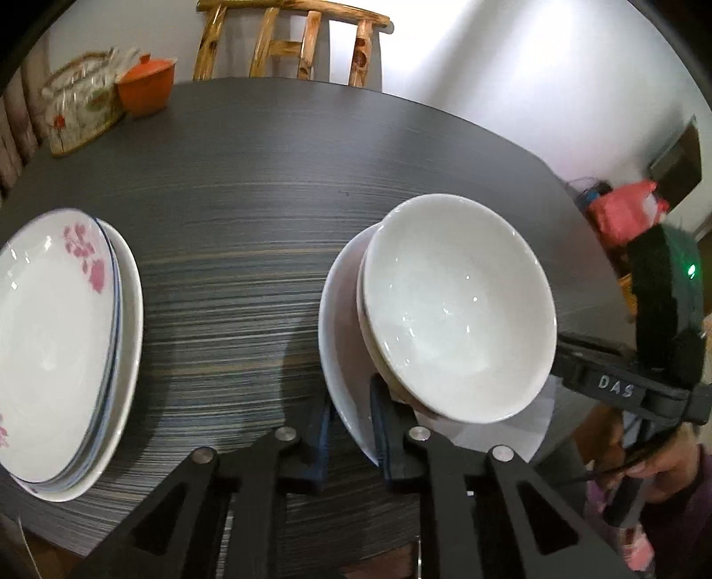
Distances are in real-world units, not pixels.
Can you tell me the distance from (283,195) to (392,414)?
0.18 m

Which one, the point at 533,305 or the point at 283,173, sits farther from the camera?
the point at 283,173

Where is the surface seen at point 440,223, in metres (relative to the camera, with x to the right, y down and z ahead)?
(0.043, -0.041, 0.124)

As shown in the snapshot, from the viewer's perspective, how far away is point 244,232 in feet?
0.58

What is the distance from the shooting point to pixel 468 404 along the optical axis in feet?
0.33

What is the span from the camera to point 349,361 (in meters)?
0.11

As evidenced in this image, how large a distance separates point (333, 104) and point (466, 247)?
0.31 metres

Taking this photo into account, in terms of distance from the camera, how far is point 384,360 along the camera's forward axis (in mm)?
96

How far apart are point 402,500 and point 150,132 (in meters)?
0.41

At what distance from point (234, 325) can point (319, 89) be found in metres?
0.39

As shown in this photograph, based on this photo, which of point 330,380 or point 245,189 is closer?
point 330,380

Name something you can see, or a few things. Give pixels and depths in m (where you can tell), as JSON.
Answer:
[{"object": "flowered teapot", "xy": [80, 106]}, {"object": "wooden chair", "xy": [289, 40]}, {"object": "large white bowl", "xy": [342, 348], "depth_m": 0.114}, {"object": "dark striped tabletop", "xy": [249, 222], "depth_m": 0.181}, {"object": "orange lidded cup", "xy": [147, 89]}]

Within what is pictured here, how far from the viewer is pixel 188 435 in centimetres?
11.4

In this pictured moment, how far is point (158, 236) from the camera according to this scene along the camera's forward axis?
0.15 metres

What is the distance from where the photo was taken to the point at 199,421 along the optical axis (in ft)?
0.39

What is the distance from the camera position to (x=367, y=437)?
3.95 inches

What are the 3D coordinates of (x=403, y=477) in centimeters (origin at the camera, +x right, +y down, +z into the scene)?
(1.4, 4.6, 6.3)
